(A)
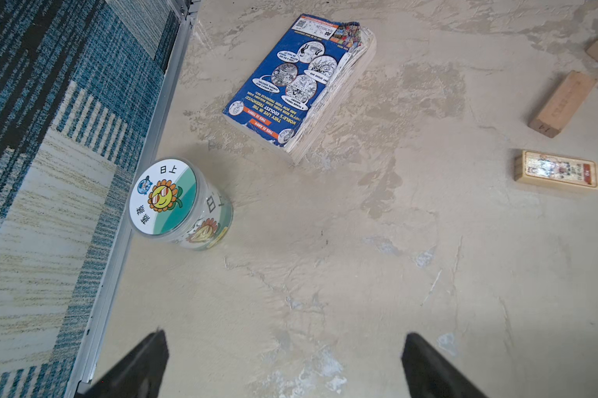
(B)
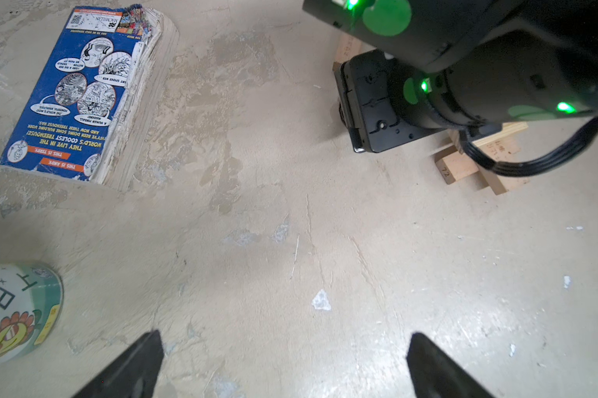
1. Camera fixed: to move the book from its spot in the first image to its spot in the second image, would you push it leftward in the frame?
yes
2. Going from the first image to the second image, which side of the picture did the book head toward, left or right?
left
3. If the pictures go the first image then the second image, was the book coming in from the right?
yes
